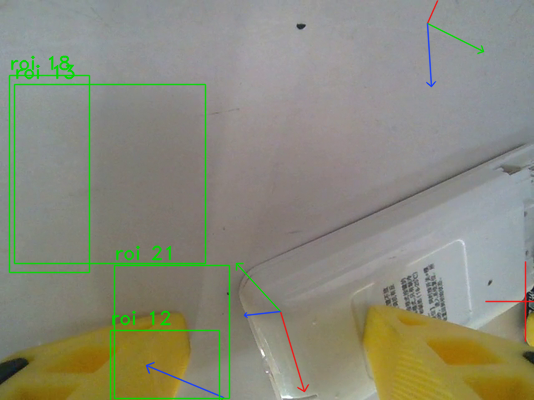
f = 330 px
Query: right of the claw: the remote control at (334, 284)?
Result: yes
